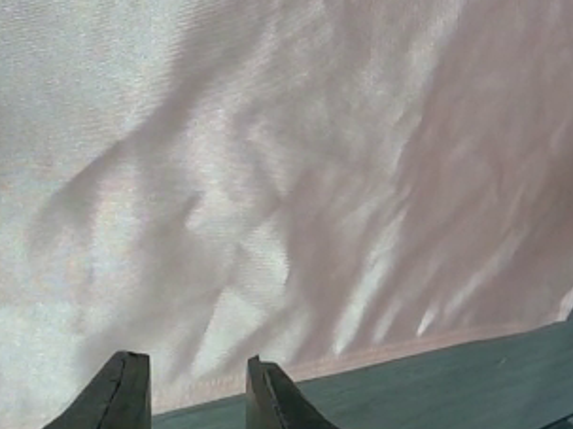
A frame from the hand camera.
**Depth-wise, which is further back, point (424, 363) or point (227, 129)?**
Point (424, 363)

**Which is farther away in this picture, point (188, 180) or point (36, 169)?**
Point (188, 180)

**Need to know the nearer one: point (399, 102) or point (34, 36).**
Point (34, 36)

